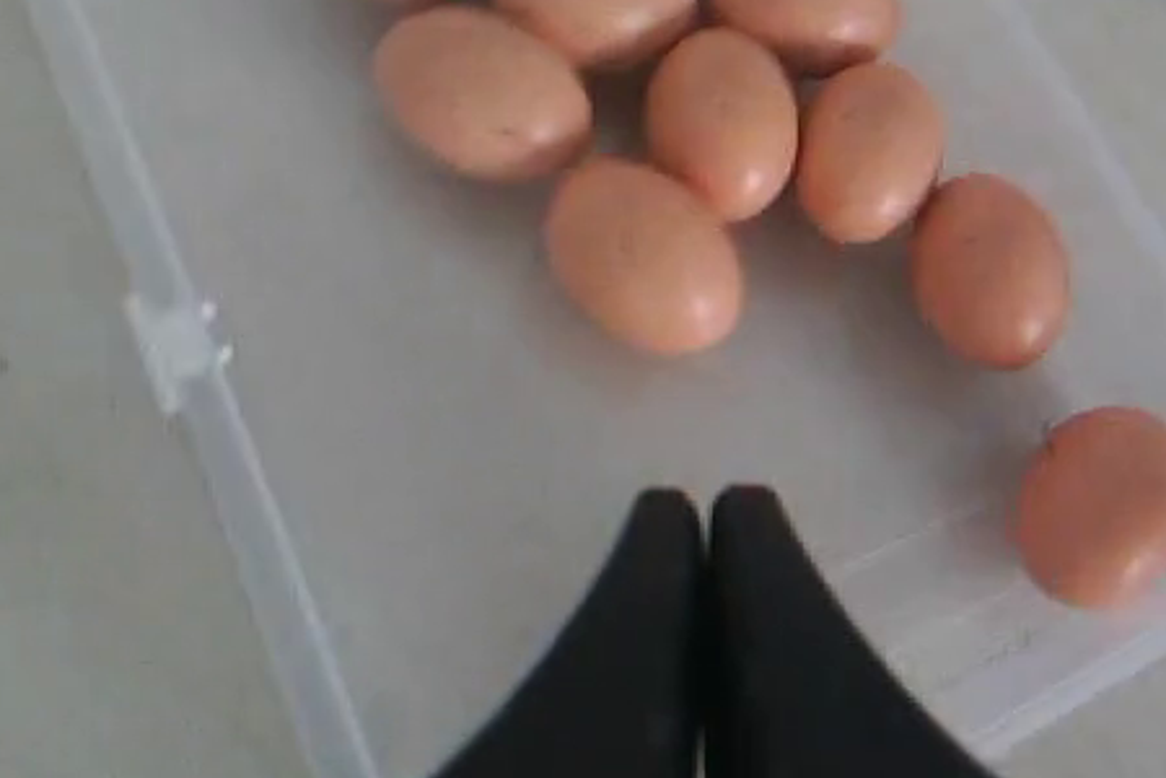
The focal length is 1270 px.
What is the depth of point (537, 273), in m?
0.35
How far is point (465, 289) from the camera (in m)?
0.34
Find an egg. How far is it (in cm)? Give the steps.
Pixel: (646, 255)
Edges: (564, 180), (724, 339)
Span in the image = √((724 - 564)² + (339 - 180)²) = 226 px
Physical span ≈ 5.6 cm
Distance from the camera = focal length × physical span / span in the image = 1270 × 5.6 / 226 = 31.5 cm
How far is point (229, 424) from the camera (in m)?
0.31
